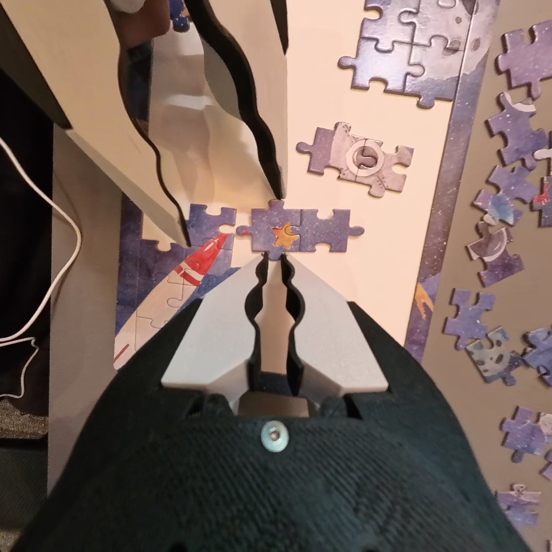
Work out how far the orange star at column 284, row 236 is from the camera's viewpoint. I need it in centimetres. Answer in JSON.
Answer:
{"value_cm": 15.5}
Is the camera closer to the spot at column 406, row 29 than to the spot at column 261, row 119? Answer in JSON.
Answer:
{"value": false}
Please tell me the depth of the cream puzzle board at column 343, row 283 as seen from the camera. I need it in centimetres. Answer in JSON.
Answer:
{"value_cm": 15.8}
